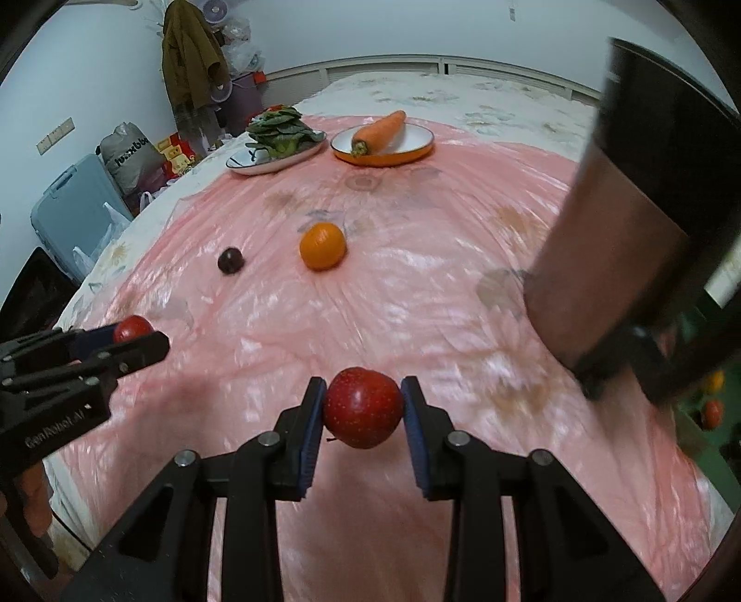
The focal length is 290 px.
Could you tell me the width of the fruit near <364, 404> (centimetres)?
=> Best guess: 2.9 cm.
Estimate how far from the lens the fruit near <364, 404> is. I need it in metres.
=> It's about 0.095 m away.
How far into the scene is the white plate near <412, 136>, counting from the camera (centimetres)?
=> It's 41.4 cm away.
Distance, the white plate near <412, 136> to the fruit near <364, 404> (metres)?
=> I'd say 0.464 m.
